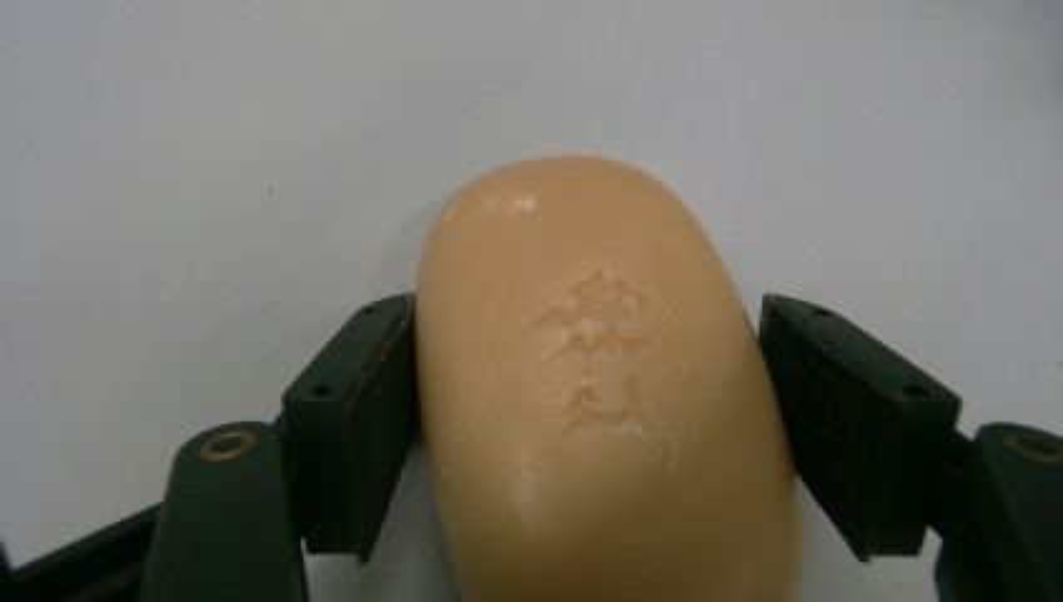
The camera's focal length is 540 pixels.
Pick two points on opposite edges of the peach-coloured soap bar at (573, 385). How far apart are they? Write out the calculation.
True size ≈ 5.1 cm
Endpoints: (422, 396), (765, 372)
Apparent size = sqrt((765 - 422)^2 + (396 - 372)^2) = 344 px
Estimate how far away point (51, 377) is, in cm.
10.3
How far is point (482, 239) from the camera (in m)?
0.086
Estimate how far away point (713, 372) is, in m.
0.076
